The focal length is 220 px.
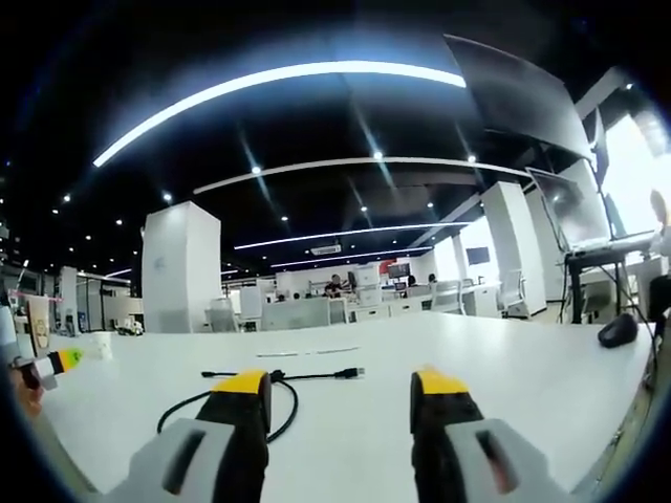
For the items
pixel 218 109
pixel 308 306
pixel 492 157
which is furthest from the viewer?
pixel 492 157

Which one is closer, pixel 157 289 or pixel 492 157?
pixel 157 289

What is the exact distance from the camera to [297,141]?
2612mm

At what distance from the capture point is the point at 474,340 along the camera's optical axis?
0.427m

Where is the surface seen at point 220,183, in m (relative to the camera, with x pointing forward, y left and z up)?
(2.752, 1.727, 1.229)

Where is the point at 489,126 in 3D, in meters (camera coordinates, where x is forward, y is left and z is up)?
(2.161, -2.195, 2.062)

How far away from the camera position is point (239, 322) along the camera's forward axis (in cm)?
252.8

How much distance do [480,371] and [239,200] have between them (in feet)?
14.008

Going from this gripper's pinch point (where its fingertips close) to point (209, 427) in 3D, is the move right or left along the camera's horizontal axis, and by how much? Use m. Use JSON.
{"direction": "left", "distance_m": 0.064}

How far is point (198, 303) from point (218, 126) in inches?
96.30

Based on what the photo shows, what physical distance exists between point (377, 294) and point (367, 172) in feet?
6.965

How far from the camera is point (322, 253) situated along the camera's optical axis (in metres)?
5.512

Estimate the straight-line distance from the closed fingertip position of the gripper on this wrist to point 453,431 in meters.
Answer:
0.077

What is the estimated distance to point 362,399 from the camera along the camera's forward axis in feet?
0.872

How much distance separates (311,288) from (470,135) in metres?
4.846

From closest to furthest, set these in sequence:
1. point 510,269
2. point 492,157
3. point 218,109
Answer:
point 218,109, point 492,157, point 510,269

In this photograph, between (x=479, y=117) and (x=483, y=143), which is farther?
(x=483, y=143)

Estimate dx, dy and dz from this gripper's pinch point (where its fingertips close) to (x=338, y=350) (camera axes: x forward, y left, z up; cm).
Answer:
(45.3, 1.2, -17.4)

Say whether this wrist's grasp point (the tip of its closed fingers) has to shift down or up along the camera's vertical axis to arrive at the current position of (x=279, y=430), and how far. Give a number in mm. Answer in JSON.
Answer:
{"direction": "down", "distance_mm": 122}

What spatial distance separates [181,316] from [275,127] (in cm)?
278.9

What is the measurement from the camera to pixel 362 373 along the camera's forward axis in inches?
14.63

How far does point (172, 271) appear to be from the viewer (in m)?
2.529

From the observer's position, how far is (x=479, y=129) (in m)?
2.281

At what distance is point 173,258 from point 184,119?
6.292ft

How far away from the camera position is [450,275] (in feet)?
19.217

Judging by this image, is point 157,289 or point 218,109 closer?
point 218,109

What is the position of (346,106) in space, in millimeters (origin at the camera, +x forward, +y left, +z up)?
(2074, -94, 1876)
